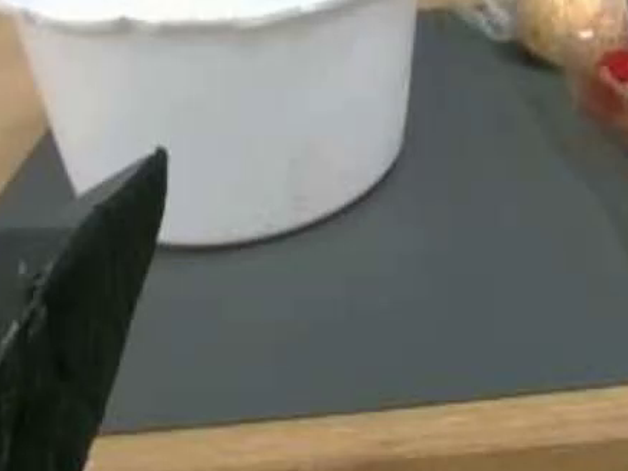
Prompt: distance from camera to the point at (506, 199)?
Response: Depth: 37 centimeters.

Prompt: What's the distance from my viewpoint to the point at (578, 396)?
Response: Roughly 26 centimeters.

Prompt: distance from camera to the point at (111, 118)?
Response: About 32 centimeters from the camera.

